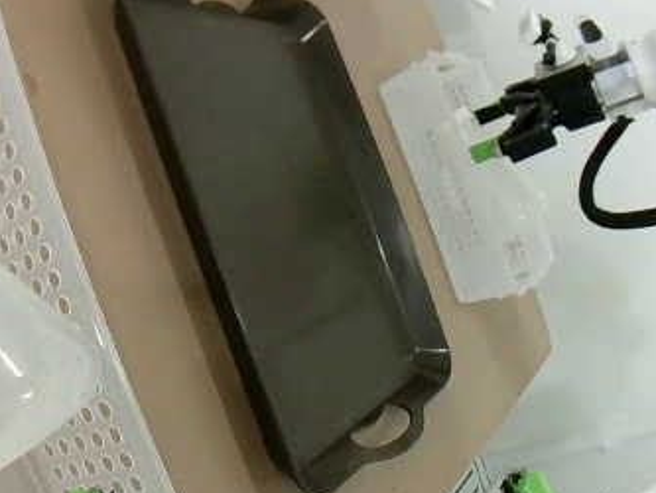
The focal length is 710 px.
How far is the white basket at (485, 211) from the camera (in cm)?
80.3
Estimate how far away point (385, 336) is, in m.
0.629
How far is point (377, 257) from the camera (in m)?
0.654
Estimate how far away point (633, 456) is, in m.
1.645
